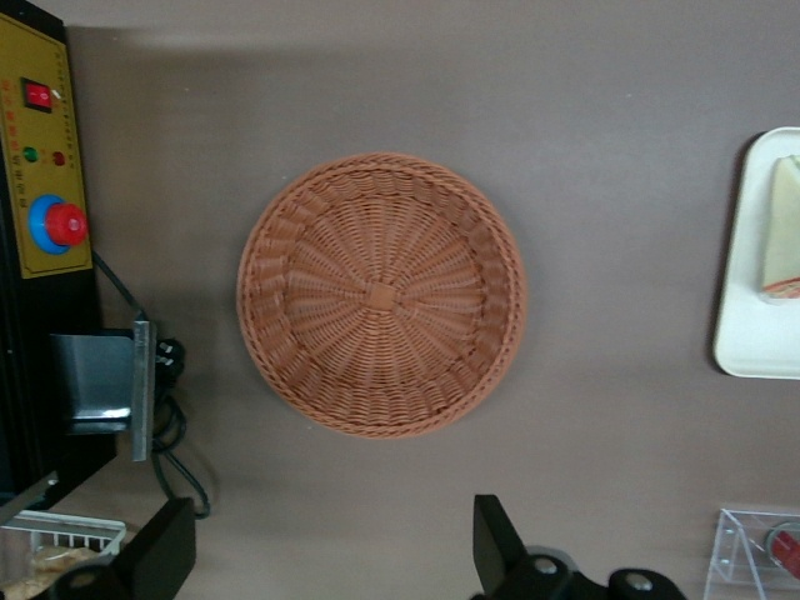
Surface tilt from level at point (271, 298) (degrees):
56
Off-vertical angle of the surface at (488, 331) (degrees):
35
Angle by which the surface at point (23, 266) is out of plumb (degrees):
1
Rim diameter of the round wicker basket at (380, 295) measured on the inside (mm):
272
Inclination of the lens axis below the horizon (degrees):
80
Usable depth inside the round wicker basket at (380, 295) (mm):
45
